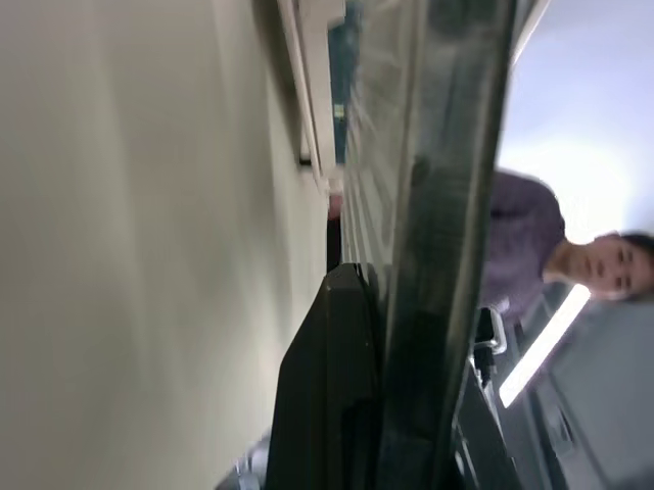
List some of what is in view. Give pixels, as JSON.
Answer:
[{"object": "person", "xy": [542, 246]}]

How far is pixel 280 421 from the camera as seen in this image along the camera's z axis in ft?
0.197

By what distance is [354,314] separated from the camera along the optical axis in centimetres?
6.9

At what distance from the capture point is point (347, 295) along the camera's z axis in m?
0.072

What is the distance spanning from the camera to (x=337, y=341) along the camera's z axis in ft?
0.214
